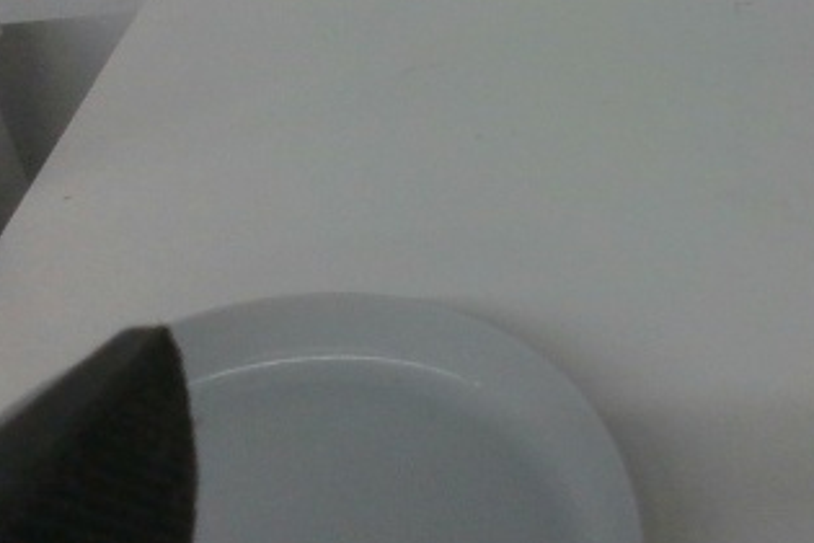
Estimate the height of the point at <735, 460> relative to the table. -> 0.0 cm
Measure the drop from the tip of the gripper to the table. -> 15.2 cm
